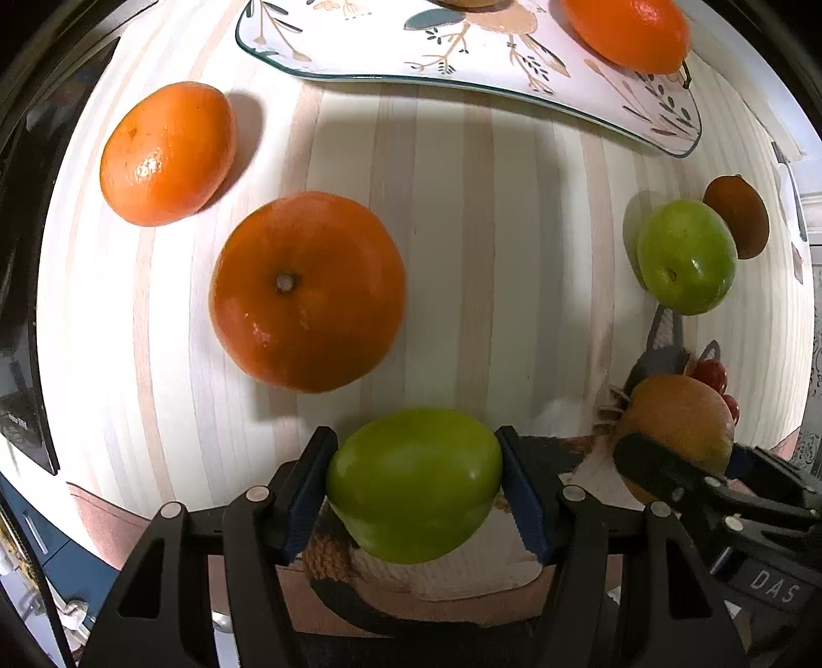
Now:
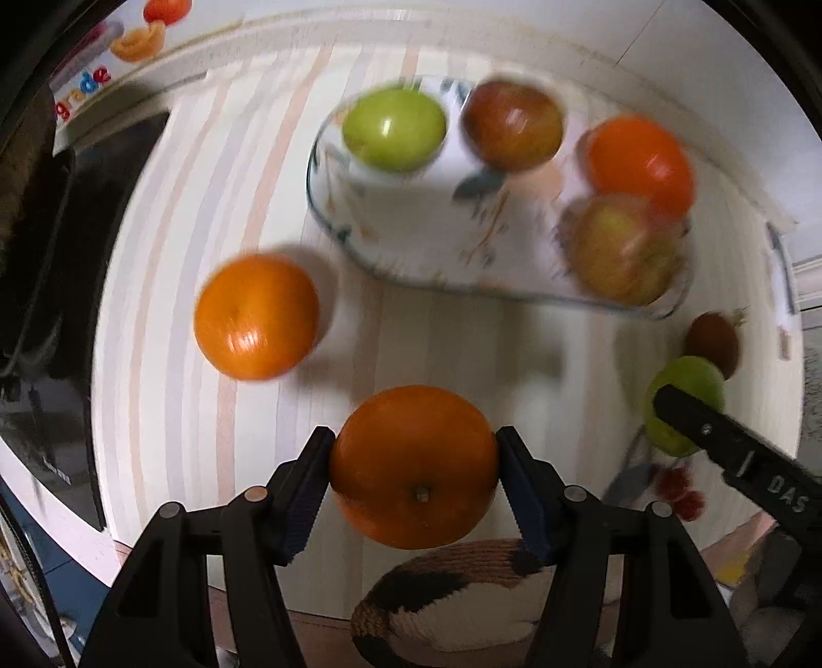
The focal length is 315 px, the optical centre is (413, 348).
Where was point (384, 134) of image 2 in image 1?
out of view
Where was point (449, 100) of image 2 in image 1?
out of view
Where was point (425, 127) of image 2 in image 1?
out of view
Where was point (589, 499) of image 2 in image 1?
on the gripper
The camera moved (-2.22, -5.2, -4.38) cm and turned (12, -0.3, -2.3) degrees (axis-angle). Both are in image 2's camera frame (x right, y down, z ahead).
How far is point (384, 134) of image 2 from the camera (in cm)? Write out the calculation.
Match in image 1: out of view, so can't triangulate
Depth by eye ≈ 13.2 cm
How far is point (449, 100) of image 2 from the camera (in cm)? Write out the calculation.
Match in image 1: out of view, so can't triangulate
Depth by eye ≈ 16.7 cm
